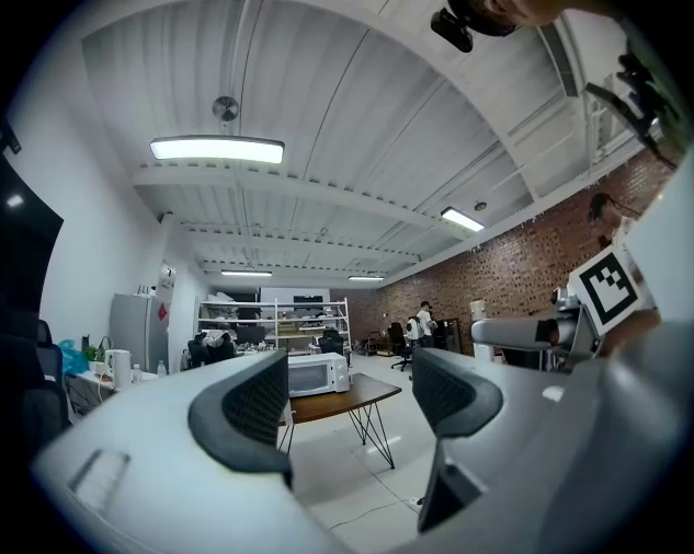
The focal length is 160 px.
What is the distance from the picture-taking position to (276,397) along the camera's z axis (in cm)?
9.0

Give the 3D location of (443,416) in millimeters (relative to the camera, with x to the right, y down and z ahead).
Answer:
(55, 81, 70)

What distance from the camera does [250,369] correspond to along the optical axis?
0.253ft

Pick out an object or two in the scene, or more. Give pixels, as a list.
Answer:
- microwave (318, 374)
- table (339, 401)

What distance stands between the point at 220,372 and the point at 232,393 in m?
0.017

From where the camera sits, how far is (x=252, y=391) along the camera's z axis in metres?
0.069

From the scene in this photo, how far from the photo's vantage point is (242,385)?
2.50 inches

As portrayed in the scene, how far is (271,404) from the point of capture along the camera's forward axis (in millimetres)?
82

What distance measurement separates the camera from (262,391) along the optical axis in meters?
0.077

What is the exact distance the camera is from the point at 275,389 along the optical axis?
0.090 metres

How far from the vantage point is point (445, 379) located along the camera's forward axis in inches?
2.96

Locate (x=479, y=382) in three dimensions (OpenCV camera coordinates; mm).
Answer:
(62, 50, 58)
